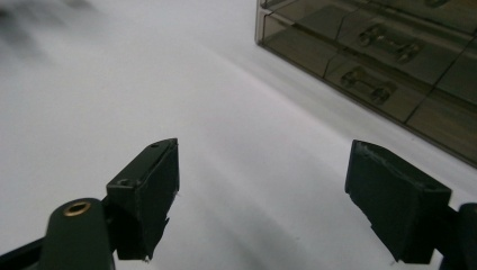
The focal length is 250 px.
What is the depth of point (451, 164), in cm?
15.9
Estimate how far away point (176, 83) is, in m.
0.21
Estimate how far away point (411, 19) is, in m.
0.14
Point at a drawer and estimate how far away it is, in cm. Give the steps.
Location: (392, 95)
Edge pixels: (326, 71), (416, 105)
Span in pixels = sqrt((416 - 326)^2 + (105 - 71)^2) = 96 px
Real span: about 6.9 cm
Depth = focal length * real span / span in pixels = 250 * 6.9 / 96 = 18.0 cm
